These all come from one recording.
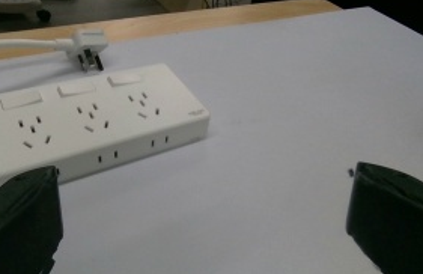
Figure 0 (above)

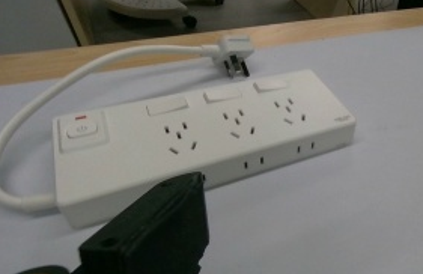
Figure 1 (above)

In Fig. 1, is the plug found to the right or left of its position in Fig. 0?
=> right
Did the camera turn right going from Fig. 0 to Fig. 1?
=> no
